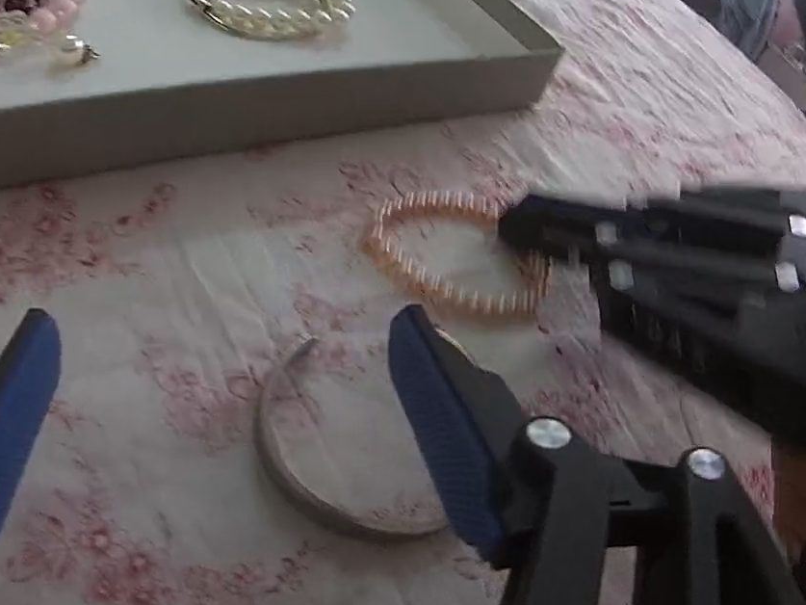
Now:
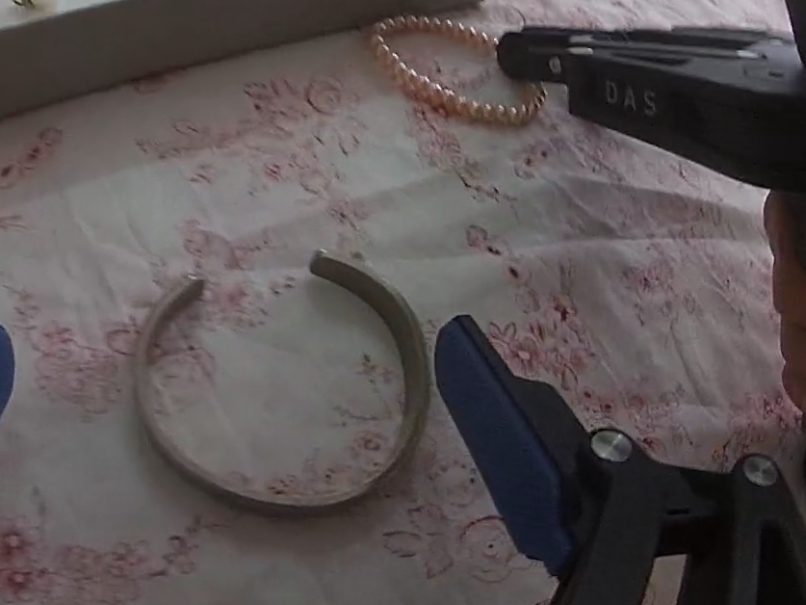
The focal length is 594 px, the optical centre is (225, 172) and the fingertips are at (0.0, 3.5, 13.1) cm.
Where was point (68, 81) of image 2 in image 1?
[186, 143]
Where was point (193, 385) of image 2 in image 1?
[301, 428]
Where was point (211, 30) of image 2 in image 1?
[317, 113]
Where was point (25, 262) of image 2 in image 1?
[147, 308]
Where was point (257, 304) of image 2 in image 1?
[355, 362]
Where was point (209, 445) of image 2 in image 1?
[316, 480]
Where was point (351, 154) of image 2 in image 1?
[428, 238]
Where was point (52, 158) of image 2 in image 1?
[168, 213]
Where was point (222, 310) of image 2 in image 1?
[327, 365]
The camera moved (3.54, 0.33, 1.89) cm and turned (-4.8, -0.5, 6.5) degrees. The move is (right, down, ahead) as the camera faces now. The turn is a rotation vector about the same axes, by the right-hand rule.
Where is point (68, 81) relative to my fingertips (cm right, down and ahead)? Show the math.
Match in image 1: (186, 143)
Lens distortion: small
Without the rotation = (186, 143) rotated by (4.8, 0.5, -6.5) degrees = (185, 97)
Parallax in x = 185 - 68 = 117 px
Pixels from centre = 185 - 225 = -40 px
Depth = (focal length * move right - pixels from centre * move ahead) / parallax = (594 * 3.54 - (-40) * 1.89) / 117 = (2102.76 - (-75.6)) / 117 = 2178.36 / 117 = 18.6 cm
Right of the camera: about -5.1 cm
Down from the camera: about -2.9 cm
From the fingertips = (right, down, depth) - fingertips = (-5.1, -2.9, 18.6) - (0.0, 3.5, 13.1) = (-5.1, -6.4, 5.5) cm
Between the fingers? no
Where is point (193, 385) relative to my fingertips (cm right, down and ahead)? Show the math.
Match in image 1: (301, 428)
Lens distortion: too large to triangulate
Depth: about 12.9 cm
Right of the camera: about -0.7 cm
Down from the camera: about 4.9 cm
From the fingertips = (right, down, depth) - fingertips = (-0.7, 4.9, 12.9) - (0.0, 3.5, 13.1) = (-0.7, 1.4, -0.2) cm
Between the fingers? maybe
